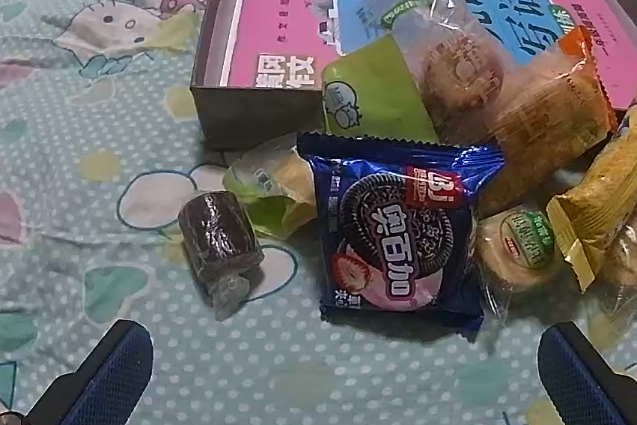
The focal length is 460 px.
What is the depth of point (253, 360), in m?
0.162
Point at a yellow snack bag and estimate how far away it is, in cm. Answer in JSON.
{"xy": [589, 215], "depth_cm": 15.8}
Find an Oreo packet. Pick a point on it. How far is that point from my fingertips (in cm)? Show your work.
Where the fingertips would meet: pixel (348, 313), depth: about 13.1 cm
Oreo packet: pixel (394, 202), depth: about 15.5 cm
Forward = object depth - fingertip depth = 15.5 - 13.1 = 2.4 cm
Right of the fingertips: about 1.5 cm
Down from the fingertips: about -3.2 cm
Distance = sqrt(forward^2 + right^2 + down^2) = sqrt(2.4^2 + 1.5^2 + (-3.2)^2) = 4.3 cm
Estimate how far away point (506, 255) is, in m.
0.171
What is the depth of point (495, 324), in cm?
17.7
